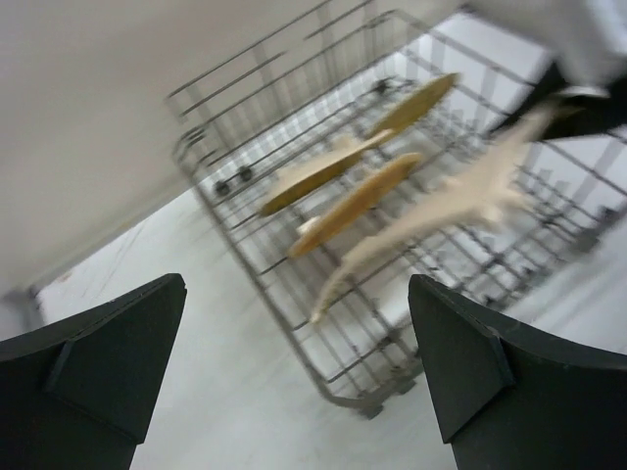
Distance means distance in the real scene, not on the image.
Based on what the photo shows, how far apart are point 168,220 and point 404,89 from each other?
527 mm

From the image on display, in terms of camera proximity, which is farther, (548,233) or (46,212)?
(46,212)

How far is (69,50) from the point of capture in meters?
0.524

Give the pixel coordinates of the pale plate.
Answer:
(440, 211)

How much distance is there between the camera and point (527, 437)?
7.1 cm

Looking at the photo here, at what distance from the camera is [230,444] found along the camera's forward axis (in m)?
0.513

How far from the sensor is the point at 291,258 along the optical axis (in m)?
0.635

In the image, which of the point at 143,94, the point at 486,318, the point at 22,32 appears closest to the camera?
the point at 486,318

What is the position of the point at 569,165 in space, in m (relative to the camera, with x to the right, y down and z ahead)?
(0.417, -0.122, 0.622)

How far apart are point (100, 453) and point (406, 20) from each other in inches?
35.37

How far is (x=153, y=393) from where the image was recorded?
11.9 cm

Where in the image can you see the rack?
(254,274)

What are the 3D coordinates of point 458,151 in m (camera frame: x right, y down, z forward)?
(0.252, -0.158, 0.675)

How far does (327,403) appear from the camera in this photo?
0.516 meters

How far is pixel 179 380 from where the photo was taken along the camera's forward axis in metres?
0.569

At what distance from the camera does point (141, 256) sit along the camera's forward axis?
0.696 m

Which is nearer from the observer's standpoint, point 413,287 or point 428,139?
point 413,287

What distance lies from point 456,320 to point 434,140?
0.654 m

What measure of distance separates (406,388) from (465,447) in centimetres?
43.5
